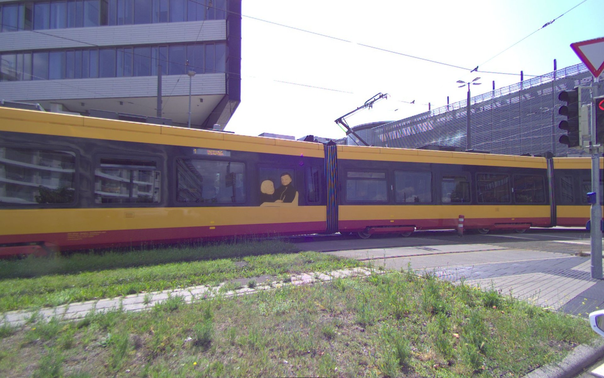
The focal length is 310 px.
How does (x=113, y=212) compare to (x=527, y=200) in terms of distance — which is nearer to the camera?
(x=113, y=212)

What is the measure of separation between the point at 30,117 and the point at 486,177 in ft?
59.3

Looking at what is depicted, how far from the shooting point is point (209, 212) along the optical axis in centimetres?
863

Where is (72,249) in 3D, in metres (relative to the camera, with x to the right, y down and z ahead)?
(-5.48, 1.32, 7.32)

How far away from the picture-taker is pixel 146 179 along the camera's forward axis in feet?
33.4

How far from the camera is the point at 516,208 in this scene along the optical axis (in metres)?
13.4

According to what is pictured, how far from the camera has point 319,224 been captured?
10546 millimetres

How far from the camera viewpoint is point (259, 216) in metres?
9.42

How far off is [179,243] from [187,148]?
108 inches

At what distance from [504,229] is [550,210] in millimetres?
2419

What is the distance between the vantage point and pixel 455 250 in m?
8.20

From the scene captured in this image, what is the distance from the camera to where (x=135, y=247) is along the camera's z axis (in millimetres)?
8312

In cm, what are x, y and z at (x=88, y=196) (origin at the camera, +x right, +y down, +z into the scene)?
(-535, 12, 767)

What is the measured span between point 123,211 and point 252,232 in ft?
11.2

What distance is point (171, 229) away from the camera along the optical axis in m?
8.13

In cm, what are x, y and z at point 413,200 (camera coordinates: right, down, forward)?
(418, 35, 1189)

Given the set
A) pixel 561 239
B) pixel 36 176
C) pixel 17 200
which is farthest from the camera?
pixel 561 239

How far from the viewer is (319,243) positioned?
32.2 ft

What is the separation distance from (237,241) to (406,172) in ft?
29.3

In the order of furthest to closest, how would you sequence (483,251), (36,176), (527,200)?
(527,200), (36,176), (483,251)

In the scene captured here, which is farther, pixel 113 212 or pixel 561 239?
pixel 561 239

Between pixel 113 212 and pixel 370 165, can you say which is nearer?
pixel 113 212

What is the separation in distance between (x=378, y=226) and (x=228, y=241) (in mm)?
5493
